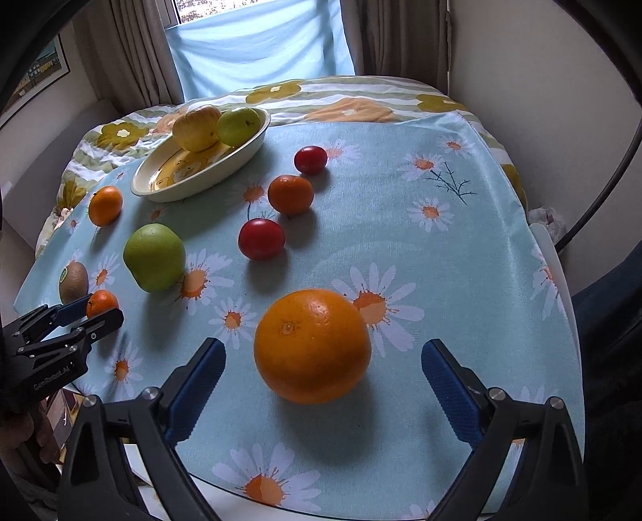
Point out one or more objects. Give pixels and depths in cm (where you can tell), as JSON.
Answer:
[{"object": "dark cable", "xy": [608, 191]}, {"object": "floral quilt", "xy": [360, 100], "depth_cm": 71.2}]

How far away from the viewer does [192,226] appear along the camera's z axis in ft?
0.699

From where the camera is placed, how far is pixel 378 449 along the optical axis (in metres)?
0.105

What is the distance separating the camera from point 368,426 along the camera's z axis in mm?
113

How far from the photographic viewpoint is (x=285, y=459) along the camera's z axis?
10.7cm

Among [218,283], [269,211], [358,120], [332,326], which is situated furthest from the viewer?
[358,120]

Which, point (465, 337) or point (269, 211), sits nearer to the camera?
point (465, 337)

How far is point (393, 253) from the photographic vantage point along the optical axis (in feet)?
0.558

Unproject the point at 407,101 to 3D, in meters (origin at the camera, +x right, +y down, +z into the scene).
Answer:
(0.319, -0.648, 0.721)

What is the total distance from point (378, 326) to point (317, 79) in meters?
1.178

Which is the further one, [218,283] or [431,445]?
[218,283]

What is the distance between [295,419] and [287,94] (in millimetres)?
1091

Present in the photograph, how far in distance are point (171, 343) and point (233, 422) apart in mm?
76

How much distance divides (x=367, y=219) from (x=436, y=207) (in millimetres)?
64

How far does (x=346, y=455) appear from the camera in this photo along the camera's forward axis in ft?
0.346

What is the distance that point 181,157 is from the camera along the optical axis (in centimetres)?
29.1

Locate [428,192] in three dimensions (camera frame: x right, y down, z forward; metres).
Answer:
(0.096, -0.073, 0.200)

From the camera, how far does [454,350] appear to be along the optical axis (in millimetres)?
128
